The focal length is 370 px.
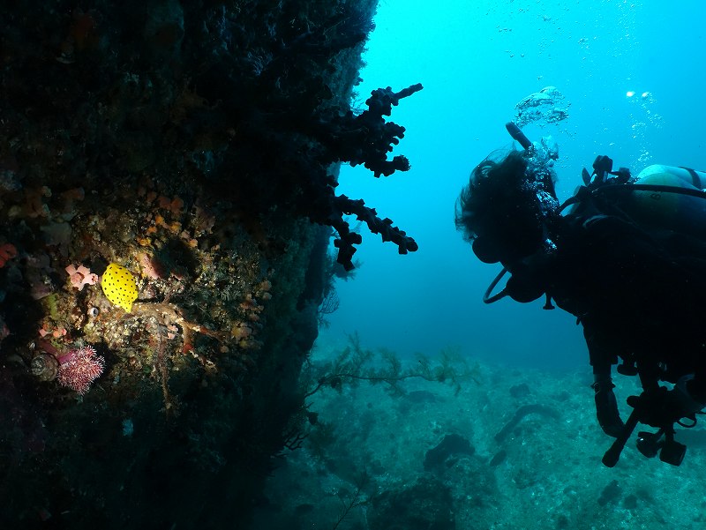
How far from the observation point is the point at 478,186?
3.77 meters

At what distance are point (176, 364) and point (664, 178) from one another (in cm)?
469

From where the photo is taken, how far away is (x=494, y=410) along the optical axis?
51.5 ft

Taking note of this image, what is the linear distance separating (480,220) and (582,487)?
34.1 feet

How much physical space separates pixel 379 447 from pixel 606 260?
11.2 m

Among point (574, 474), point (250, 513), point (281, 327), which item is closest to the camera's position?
point (281, 327)

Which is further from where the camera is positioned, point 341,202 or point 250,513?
point 250,513

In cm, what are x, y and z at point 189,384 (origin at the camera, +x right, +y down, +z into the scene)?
(-132, 97, 298)

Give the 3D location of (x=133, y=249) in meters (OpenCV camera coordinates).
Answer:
(-1.29, -0.09, 2.18)

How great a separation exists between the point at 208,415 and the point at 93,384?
1218mm

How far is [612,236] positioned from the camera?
10.5 feet

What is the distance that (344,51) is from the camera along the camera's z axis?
169 inches

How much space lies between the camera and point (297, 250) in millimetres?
4051

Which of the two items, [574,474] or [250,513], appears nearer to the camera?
[250,513]

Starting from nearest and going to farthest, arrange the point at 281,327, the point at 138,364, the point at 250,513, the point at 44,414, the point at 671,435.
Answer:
the point at 44,414 → the point at 138,364 → the point at 671,435 → the point at 281,327 → the point at 250,513

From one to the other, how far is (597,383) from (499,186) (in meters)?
2.13

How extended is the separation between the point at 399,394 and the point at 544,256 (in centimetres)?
1318

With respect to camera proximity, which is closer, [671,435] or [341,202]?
[341,202]

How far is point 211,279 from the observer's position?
2654 mm

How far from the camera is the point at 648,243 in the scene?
3070 millimetres

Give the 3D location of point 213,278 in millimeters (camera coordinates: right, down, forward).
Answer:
(-1002, 95, 2654)

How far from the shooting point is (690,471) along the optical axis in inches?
424

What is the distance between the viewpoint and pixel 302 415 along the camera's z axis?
6777mm
